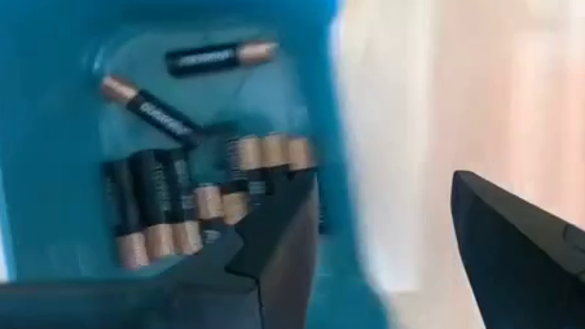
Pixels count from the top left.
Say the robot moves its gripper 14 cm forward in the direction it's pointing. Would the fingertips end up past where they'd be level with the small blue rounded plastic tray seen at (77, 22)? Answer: Yes.
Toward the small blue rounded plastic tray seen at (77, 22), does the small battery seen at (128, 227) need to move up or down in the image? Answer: Up.
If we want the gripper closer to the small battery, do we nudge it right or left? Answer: Left.
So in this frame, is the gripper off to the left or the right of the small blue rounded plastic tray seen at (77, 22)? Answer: Right.
